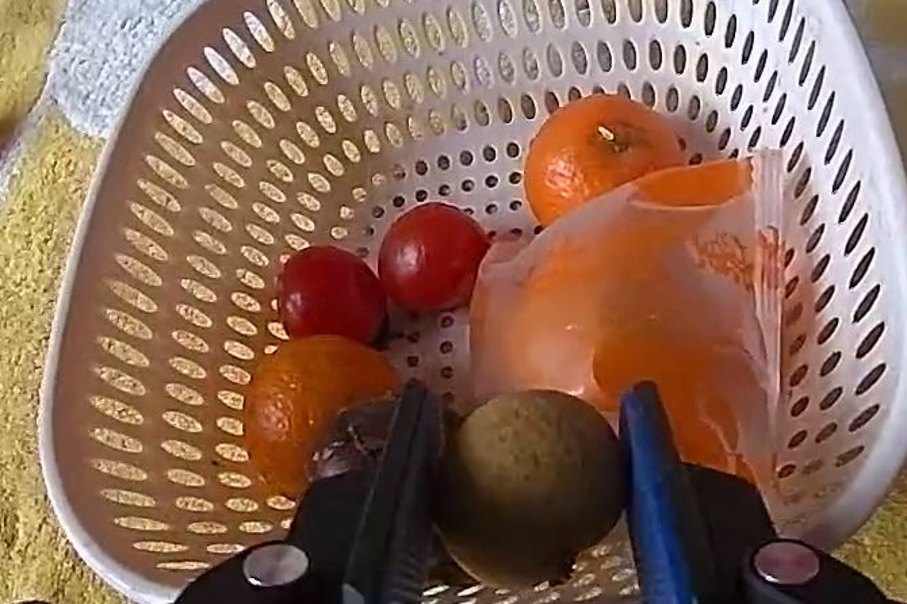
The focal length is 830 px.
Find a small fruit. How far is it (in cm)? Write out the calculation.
Pixel: (596, 141)
Endpoints: (524, 179), (660, 117)
Size in the image = √((660 − 524)² + (179 − 117)²) = 149 px
Real size ≈ 3.6 cm
Depth = focal length × real size / size in the image = 830 × 3.6 / 149 = 20.1 cm
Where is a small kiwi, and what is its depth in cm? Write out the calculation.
Pixel: (528, 489)
Endpoints: (463, 425), (589, 547)
Size in the image = √((589 − 463)² + (547 − 425)²) = 175 px
Real size ≈ 2.3 cm
Depth = focal length × real size / size in the image = 830 × 2.3 / 175 = 10.9 cm
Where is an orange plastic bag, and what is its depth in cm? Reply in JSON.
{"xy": [655, 282], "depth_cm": 15.0}
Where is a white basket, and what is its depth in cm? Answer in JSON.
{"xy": [370, 73], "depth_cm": 22.7}
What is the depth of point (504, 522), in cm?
10.0
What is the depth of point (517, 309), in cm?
16.5
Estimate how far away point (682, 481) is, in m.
0.093
